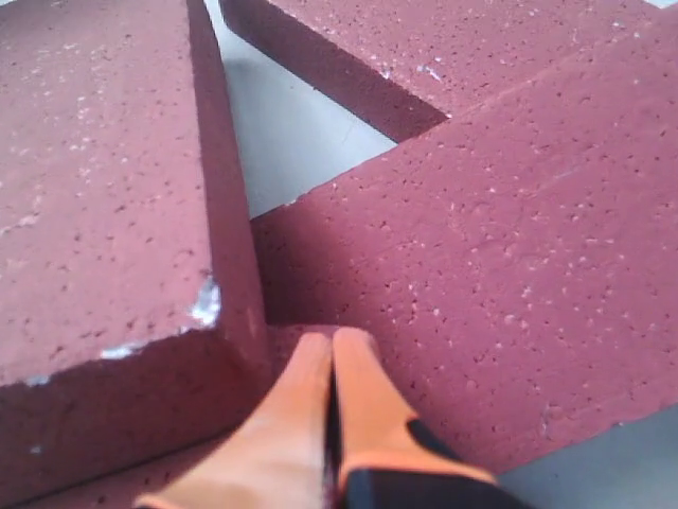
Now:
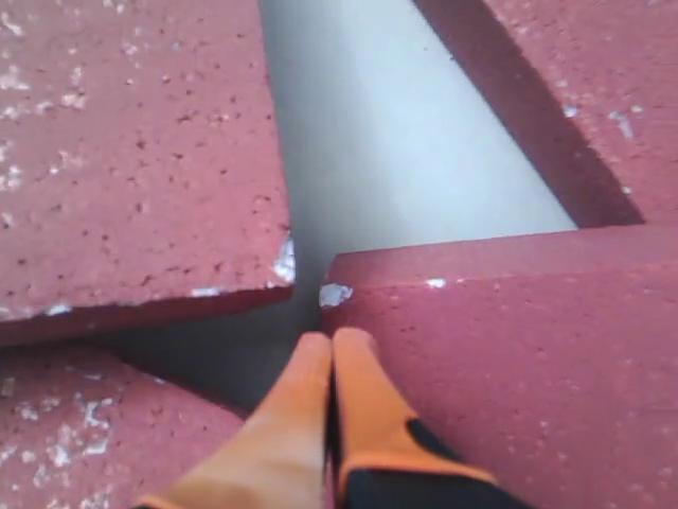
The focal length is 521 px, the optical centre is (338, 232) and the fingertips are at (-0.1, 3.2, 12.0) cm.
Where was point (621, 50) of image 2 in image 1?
[412, 24]
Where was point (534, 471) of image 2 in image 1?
[419, 335]
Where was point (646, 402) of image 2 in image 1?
[481, 235]
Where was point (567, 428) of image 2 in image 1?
[430, 283]
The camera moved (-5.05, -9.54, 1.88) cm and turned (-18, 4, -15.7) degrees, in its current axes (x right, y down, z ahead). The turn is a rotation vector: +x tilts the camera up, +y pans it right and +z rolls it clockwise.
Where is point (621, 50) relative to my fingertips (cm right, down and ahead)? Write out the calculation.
Match in image 1: (412, 24)
Lens distortion: small
With the camera's turn undone = (412, 24) rotated by (18, -4, 15.7) degrees = (474, -164)
Disparity in y = -164 − 50 = -214 px
Pixels from centre = -164 − 232 = -396 px
Depth = (focal length × move down − pixels from centre × move ahead) ÷ disparity = (521 × (-9.54) − (-396) × 1.88) ÷ (-214) = (-4970.34 − (-744.48)) ÷ (-214) = -4225.86 ÷ (-214) = 19.7 cm
Right of the camera ≈ 10.5 cm
Down from the camera ≈ -6.8 cm
Offset = (right, down, depth) − fingertips = (10.5, -6.8, 19.7) − (-0.1, 3.2, 12.0) = (10.6, -10.0, 7.7) cm
Between the fingers? no
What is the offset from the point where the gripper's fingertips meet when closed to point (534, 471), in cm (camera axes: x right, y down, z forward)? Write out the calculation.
Match in image 1: (419, 335)
Lens distortion: small
With the camera's turn undone = (419, 335) rotated by (18, -4, 15.7) degrees = (373, 184)
Disparity in y = 184 − 471 = -287 px
Pixels from centre = 184 − 232 = -48 px
Depth = (focal length × move down − pixels from centre × move ahead) ÷ disparity = (521 × (-9.54) − (-48) × 1.88) ÷ (-287) = (-4970.34 − (-90.24)) ÷ (-287) = -4880.1 ÷ (-287) = 17.0 cm
Right of the camera = (x − centre x) × depth ÷ focal length = (534 − 338) × 17.0 ÷ 521 = 6.4 cm
Down from the camera = (y − centre y) × depth ÷ focal length = (471 − 232) × 17.0 ÷ 521 = 7.8 cm
Offset = (right, down, depth) − fingertips = (6.4, 7.8, 17.0) − (-0.1, 3.2, 12.0) = (6.5, 4.6, 5.0) cm
Between the fingers? no
